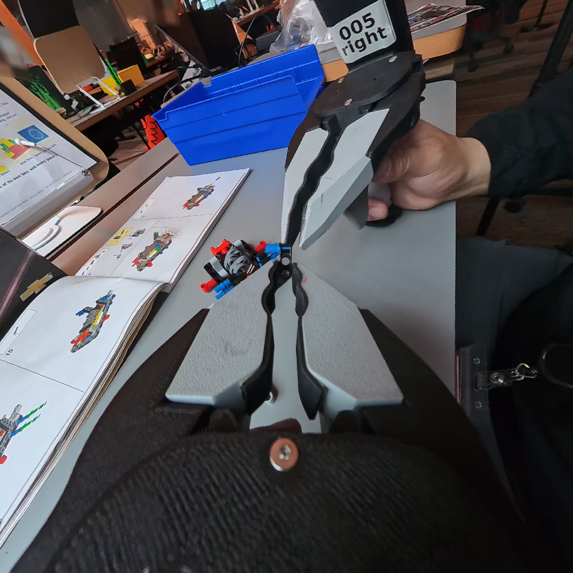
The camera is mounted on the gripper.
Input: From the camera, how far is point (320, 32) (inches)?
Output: 20.8
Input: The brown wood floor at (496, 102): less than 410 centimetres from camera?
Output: Yes
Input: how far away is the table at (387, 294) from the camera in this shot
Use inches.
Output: 7.9
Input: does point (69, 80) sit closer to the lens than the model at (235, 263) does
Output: No
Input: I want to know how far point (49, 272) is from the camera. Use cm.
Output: 32.9
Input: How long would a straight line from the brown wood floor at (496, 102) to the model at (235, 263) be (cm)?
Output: 243.8
